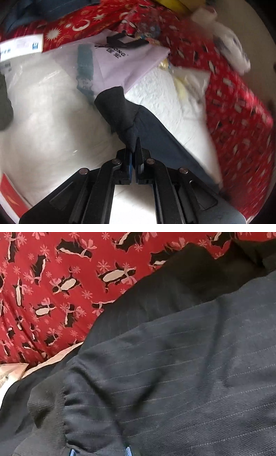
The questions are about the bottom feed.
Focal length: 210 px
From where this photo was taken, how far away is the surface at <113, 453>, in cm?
11.7 centimeters

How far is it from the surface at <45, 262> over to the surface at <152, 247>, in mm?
165 millimeters

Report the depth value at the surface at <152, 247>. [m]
0.269 meters

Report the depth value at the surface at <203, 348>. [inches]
5.5 inches

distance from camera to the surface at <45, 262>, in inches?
11.9 inches

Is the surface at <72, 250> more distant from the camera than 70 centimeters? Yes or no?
no

